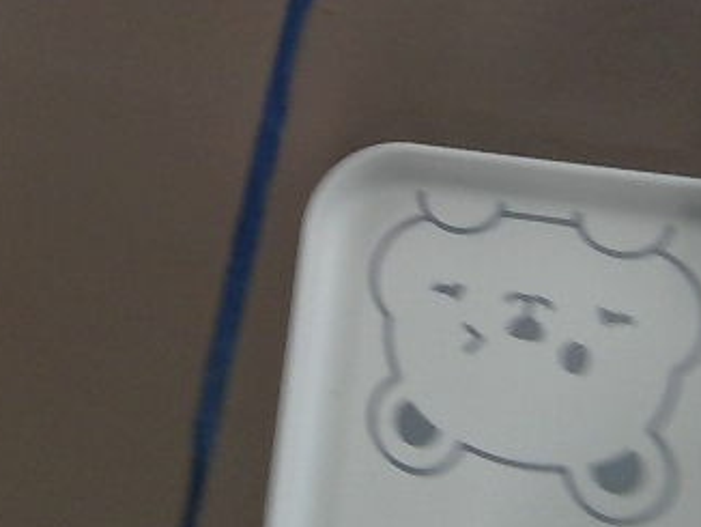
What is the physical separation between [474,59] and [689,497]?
14.8cm

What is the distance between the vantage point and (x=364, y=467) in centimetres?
33.5

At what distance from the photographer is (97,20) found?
1.221 ft

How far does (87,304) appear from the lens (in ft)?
1.222

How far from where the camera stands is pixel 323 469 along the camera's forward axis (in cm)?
33.9

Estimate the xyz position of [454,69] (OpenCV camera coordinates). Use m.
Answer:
(0.035, -0.064, 0.328)

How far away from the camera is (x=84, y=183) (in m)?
0.373

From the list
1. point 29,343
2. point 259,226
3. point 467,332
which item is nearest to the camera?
point 467,332

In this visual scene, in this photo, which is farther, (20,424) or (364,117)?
(20,424)

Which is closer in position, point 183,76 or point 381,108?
point 381,108

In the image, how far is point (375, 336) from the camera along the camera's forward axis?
13.15 inches

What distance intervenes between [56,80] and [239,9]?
0.267 ft

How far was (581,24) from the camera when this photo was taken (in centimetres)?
31.6

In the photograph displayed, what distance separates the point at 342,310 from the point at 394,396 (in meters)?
0.033

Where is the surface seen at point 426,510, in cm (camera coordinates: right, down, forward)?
(2.4, 7.8, 32.9)

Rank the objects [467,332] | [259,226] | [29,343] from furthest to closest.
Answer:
1. [29,343]
2. [259,226]
3. [467,332]

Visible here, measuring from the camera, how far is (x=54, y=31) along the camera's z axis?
37.9 centimetres

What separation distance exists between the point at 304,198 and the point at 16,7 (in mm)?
148

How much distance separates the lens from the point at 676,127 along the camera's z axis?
12.07 inches

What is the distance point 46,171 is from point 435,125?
0.508 ft

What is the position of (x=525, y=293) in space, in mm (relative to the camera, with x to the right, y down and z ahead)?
(55, 9, 319)

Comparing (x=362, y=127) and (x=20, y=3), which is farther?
(x=20, y=3)

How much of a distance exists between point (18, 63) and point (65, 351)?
11.6cm
